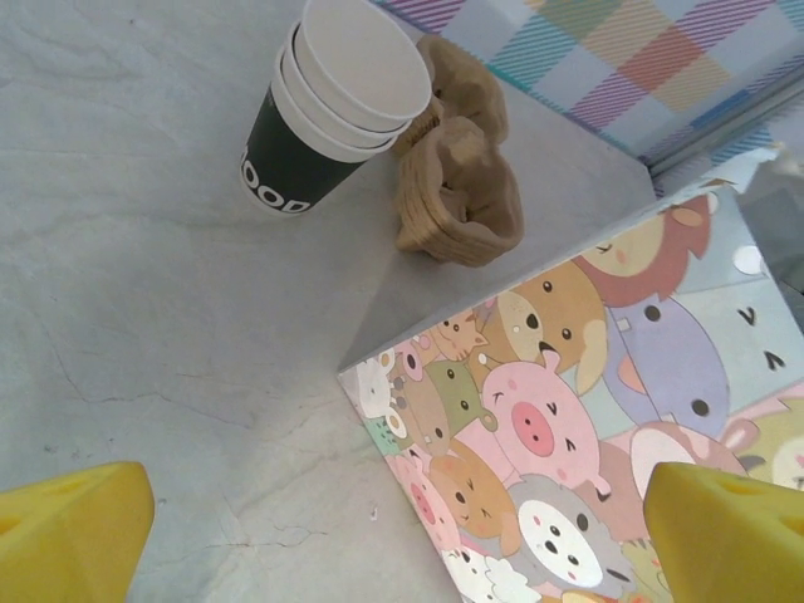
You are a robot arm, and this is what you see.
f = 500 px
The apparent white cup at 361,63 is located ten inches from the end effector's fingertips.
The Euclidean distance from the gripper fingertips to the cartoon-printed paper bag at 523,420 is six inches.
